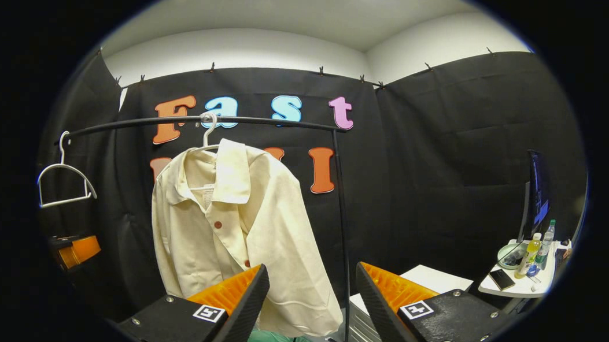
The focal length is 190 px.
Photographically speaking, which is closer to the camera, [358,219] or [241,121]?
[241,121]

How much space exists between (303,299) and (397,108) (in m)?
1.561

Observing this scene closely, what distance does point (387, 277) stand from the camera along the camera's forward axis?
101mm

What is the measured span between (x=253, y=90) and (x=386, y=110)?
1073 mm

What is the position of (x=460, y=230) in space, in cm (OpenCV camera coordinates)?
(96.7, 39.2, 77.4)

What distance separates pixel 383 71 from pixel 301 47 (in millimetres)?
1123

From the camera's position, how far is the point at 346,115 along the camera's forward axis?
4.217 ft

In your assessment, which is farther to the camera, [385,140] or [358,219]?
[385,140]

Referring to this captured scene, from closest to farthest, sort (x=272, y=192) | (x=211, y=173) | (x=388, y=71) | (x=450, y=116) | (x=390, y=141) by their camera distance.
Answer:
(x=272, y=192) → (x=211, y=173) → (x=450, y=116) → (x=390, y=141) → (x=388, y=71)

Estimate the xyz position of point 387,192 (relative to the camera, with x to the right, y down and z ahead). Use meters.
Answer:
(0.644, 0.184, 1.327)

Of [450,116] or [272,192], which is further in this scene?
[450,116]

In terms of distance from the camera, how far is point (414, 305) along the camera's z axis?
0.184 feet

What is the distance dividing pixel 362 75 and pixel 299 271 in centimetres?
174.4

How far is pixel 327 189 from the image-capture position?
3.802ft

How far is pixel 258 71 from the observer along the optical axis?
111.0 cm

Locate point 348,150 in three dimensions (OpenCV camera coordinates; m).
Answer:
(0.304, -0.165, 1.254)

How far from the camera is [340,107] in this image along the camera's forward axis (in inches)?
50.24

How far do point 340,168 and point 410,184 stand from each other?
2.961ft

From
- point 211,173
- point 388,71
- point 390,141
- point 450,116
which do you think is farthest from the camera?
point 388,71

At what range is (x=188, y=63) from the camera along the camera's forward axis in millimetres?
947

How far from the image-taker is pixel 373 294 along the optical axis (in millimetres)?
87

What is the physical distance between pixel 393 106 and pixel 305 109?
0.777 m

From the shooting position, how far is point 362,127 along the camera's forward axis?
4.336 ft
